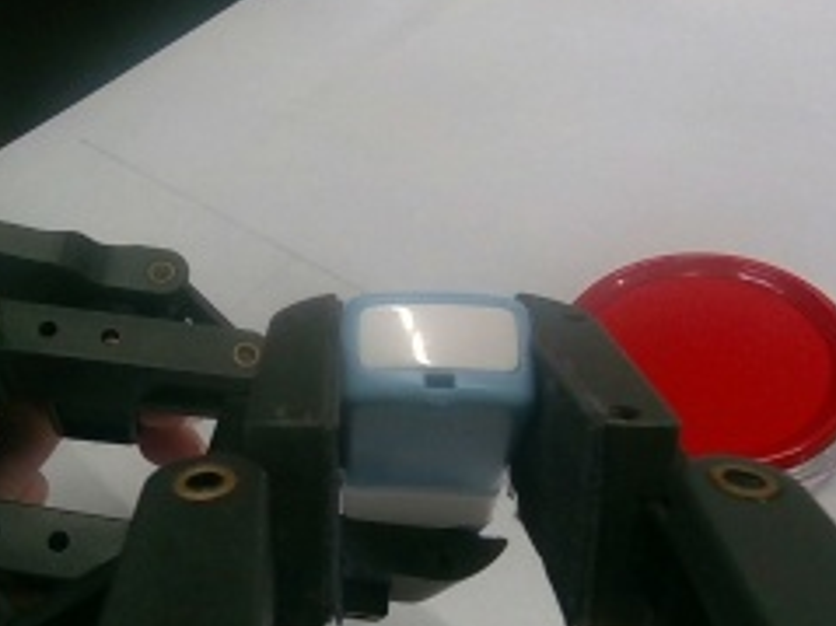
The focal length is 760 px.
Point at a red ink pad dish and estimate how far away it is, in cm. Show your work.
Location: (750, 351)
Endpoints: (673, 256), (830, 471)
Apparent span = sqrt((830 - 673)**2 + (471 - 256)**2) = 266 px
Actual span ~ 7.2 cm
Depth = focal length * actual span / apparent span = 760 * 7.2 / 266 = 20.6 cm
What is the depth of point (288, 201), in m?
0.33
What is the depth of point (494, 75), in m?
0.36
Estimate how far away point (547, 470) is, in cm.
8.4
